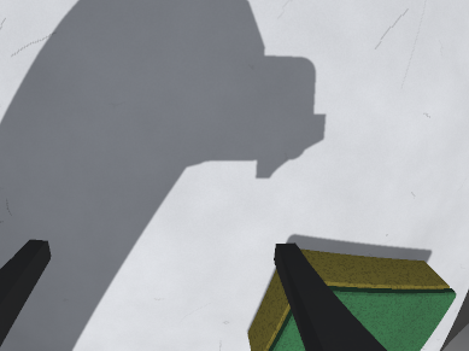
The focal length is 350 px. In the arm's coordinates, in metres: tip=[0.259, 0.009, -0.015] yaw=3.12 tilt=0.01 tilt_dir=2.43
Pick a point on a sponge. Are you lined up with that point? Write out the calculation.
Sponge: pixel (370, 294)
Spot straight below the gripper: (166, 192)
Gap right in the picture ≈ 0.091 m
Gap up in the picture ≈ -0.038 m
Picture right, in the arm's axes = (cos(yaw), sin(yaw)) = (cos(3.12), sin(3.12)) = (-1.000, 0.022)
Picture up, in the arm's axes = (-sin(yaw), cos(yaw)) = (-0.022, -1.000)
Move = gap right × picture right + gap up × picture up = 0.091 × (-1.000, 0.022) + (-0.038) × (-0.022, -1.000) = (-0.090, 0.040) m
Target = tip + move = (0.259, 0.009) + (-0.090, 0.040) = (0.169, 0.049) m
Length of the move = √((-0.090)² + 0.040²) = 0.098 m
Lined up (within 0.02 m)? 0.098 ≥ 0.02, so no
